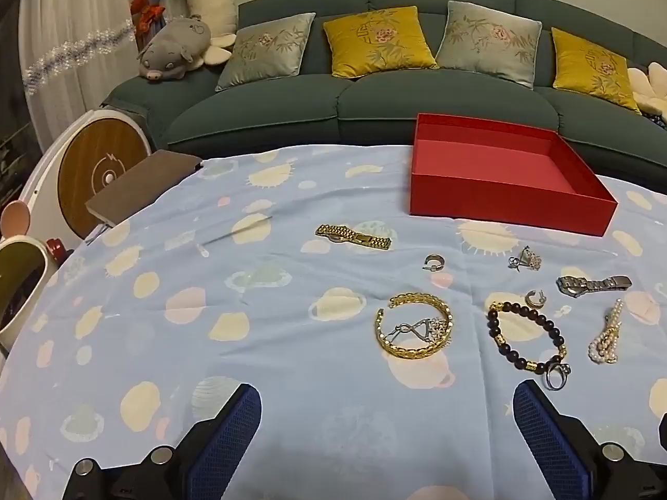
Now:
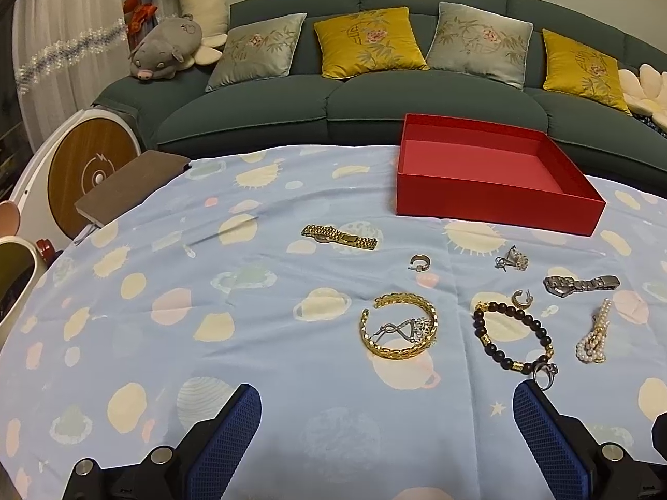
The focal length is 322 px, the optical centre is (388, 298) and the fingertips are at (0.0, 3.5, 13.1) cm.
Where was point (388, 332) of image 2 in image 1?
[403, 332]
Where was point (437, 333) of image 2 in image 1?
[452, 332]
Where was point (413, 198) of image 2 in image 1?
[426, 198]
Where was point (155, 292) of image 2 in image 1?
[168, 291]
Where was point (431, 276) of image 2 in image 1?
[445, 275]
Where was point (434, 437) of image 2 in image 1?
[448, 435]
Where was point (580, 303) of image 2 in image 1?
[592, 303]
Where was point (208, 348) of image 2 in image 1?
[224, 347]
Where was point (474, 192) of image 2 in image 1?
[487, 192]
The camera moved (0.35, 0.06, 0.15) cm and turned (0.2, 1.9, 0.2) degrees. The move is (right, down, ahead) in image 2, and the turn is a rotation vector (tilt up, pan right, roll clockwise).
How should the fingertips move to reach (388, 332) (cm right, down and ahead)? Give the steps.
Match in image 1: (403, 332)
Lens distortion: small
With the camera's turn undone = (403, 332) rotated by (-0.2, -1.9, -0.2) degrees = (392, 333)
Shift in x = 392 − 388 = 4 px, too small to triangulate
Depth ≈ 23.3 cm
Right of the camera = (x − centre x) × depth ÷ focal length = (388 − 388) × 23.3 ÷ 322 = 0.0 cm
Down from the camera = (y − centre y) × depth ÷ focal length = (332 − 298) × 23.3 ÷ 322 = 2.5 cm
From the fingertips = (right, down, depth) − fingertips = (0.0, 2.5, 23.3) − (0.0, 3.5, 13.1) = (0.0, -1.0, 10.2) cm
If I closed now, would that point be between the fingertips? no
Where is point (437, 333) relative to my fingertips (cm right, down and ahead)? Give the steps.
Match in image 1: (452, 332)
Lens distortion: small
With the camera's turn undone = (452, 332) rotated by (-0.2, -1.9, -0.2) degrees = (441, 333)
Shift in x = 441 − 437 = 4 px, too small to triangulate
Depth ≈ 23.3 cm
Right of the camera = (x − centre x) × depth ÷ focal length = (437 − 388) × 23.3 ÷ 322 = 3.5 cm
Down from the camera = (y − centre y) × depth ÷ focal length = (333 − 298) × 23.3 ÷ 322 = 2.5 cm
From the fingertips = (right, down, depth) − fingertips = (3.5, 2.5, 23.3) − (0.0, 3.5, 13.1) = (3.5, -1.0, 10.2) cm
If I closed now, would that point be between the fingertips? no
